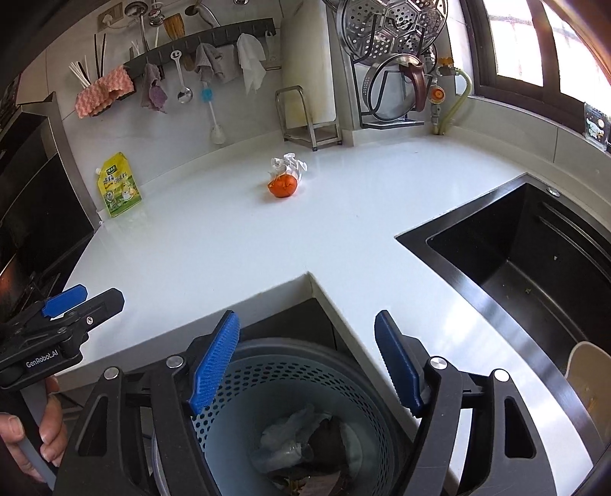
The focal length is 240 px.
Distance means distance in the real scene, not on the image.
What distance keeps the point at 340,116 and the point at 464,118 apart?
35.7 centimetres

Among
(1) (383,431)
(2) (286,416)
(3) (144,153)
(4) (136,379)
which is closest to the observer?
(4) (136,379)

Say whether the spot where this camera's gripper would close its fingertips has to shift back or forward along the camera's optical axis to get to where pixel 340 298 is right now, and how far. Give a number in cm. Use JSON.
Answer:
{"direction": "forward", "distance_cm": 5.6}

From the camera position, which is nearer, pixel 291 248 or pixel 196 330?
pixel 196 330

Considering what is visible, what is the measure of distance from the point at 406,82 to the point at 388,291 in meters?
0.481

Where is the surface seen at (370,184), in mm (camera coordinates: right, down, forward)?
(96, -115, 334)

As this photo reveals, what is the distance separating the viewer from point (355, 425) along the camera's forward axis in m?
0.273

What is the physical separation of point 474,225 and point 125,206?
826mm

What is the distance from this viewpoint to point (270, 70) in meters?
0.508

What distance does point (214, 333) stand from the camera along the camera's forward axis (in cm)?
9.3

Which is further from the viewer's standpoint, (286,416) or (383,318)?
(286,416)

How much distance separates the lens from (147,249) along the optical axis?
1.032 feet

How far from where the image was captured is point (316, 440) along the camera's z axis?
0.313 metres

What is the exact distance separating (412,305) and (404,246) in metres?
0.073

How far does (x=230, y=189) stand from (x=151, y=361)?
332mm

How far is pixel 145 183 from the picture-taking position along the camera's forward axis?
56.4 cm

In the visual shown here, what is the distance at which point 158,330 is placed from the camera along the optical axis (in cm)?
18.9

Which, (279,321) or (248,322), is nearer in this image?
(248,322)

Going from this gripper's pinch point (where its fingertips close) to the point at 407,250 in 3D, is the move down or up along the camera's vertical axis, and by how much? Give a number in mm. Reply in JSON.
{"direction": "up", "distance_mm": 46}

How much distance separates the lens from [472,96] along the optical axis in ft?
1.276

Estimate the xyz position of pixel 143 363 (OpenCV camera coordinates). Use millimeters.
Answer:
(-181, 115, 195)

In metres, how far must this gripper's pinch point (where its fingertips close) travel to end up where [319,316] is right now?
0.142

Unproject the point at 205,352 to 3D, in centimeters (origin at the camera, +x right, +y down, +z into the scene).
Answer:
(-3.9, 3.6, 8.0)

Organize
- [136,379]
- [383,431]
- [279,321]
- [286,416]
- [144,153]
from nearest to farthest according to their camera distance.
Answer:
[136,379] < [383,431] < [279,321] < [286,416] < [144,153]

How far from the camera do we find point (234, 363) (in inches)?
9.63

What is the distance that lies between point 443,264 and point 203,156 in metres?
0.674

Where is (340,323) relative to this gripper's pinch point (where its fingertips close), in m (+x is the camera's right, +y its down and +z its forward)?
(0.026, 0.013, 0.051)
